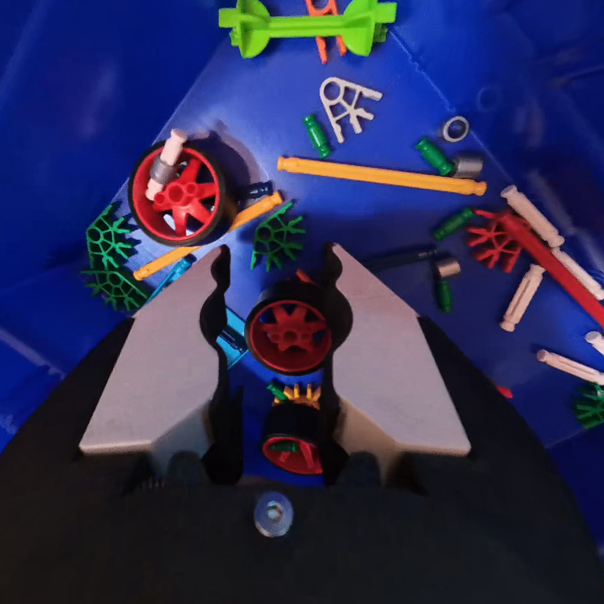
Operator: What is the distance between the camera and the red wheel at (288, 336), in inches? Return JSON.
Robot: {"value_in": 6.2}
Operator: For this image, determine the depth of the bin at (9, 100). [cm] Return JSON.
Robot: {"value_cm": 7.3}
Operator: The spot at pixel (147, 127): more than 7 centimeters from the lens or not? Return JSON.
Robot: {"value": true}
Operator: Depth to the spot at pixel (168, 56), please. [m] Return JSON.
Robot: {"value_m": 0.105}
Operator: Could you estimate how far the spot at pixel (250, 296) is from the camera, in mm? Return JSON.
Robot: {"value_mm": 173}
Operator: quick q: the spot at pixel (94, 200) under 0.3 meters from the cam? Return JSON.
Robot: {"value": true}
